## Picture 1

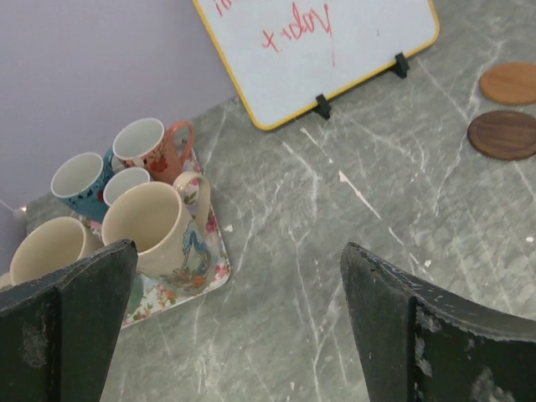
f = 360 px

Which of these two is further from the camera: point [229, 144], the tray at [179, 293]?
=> point [229, 144]
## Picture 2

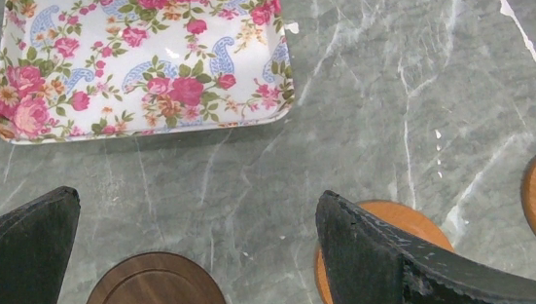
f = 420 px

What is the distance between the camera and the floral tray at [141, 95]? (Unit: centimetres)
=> about 30 cm
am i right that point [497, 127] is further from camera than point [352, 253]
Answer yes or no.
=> yes
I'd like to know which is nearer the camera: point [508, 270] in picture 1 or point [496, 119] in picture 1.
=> point [508, 270] in picture 1
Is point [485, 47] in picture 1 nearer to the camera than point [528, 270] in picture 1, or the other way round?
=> point [528, 270] in picture 1
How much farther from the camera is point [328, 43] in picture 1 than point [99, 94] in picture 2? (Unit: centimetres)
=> 27 cm
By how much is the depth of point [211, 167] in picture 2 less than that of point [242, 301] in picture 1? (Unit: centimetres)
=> 16 cm
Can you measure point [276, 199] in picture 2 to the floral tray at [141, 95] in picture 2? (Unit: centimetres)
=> about 12 cm
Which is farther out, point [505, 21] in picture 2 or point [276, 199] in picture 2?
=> point [505, 21] in picture 2
